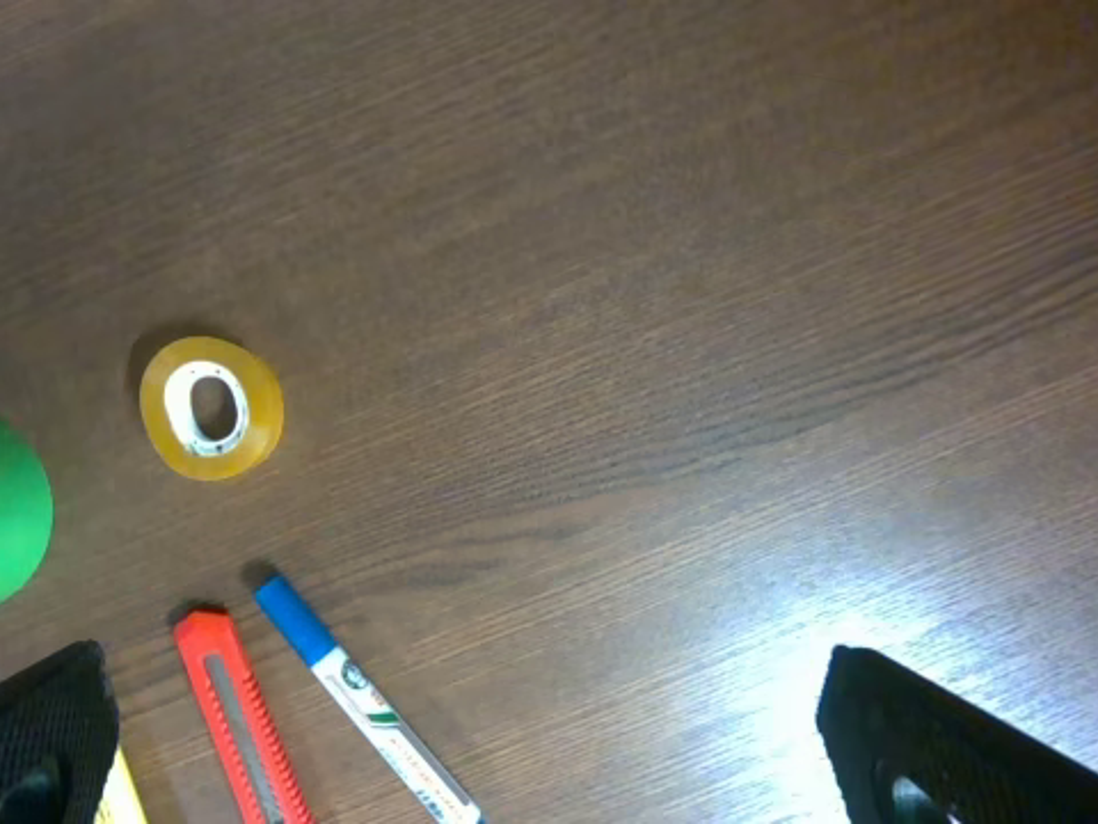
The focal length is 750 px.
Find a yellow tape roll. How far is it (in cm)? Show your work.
Position in the image: (209, 458)
Opposite edges: (140, 408), (282, 408)
Size in pixels = 282 − 140 = 142 px
Real size ≈ 5.6 cm
Depth = focal length × real size ÷ size in pixels = 750 × 5.6 ÷ 142 = 29.6 cm
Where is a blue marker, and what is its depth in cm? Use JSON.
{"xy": [376, 719], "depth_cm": 30.2}
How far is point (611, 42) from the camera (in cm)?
31.2
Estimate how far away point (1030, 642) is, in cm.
31.4
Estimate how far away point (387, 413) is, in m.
0.312
